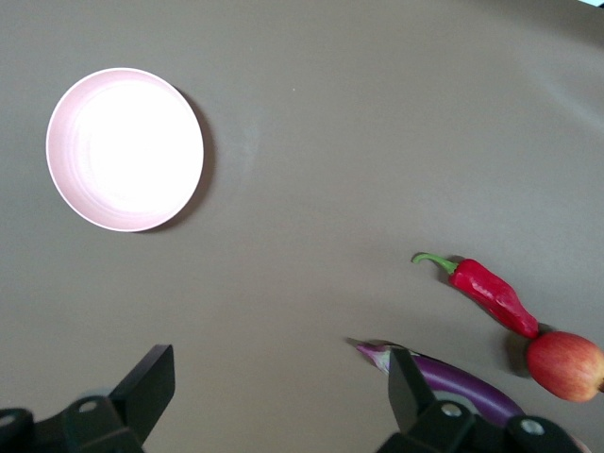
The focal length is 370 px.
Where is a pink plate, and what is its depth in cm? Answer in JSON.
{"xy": [125, 142], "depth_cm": 46.4}
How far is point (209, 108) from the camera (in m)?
0.461
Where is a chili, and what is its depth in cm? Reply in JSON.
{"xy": [470, 277], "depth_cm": 43.7}
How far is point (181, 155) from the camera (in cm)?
46.0
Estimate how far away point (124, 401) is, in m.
0.113
